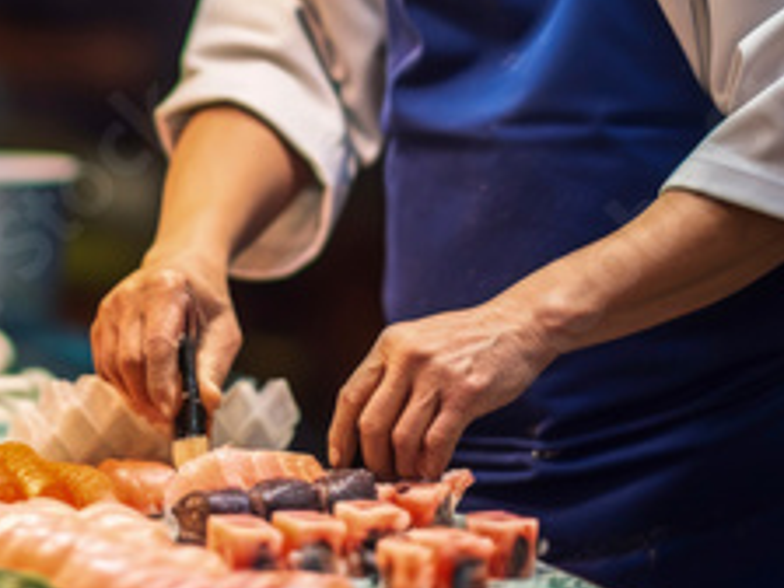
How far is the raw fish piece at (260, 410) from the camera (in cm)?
297.3
